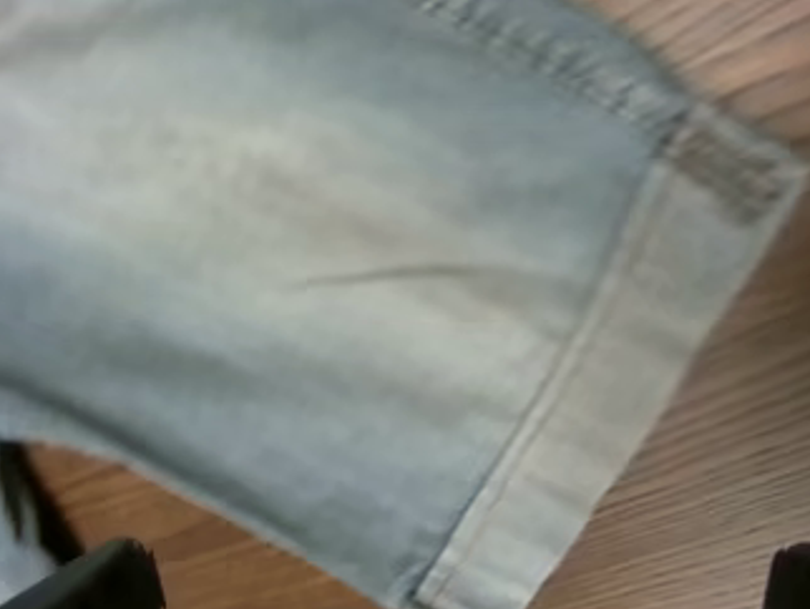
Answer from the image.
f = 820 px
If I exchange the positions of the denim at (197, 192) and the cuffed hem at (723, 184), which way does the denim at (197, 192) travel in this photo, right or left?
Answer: Right
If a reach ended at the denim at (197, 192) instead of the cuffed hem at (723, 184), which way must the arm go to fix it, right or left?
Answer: Right
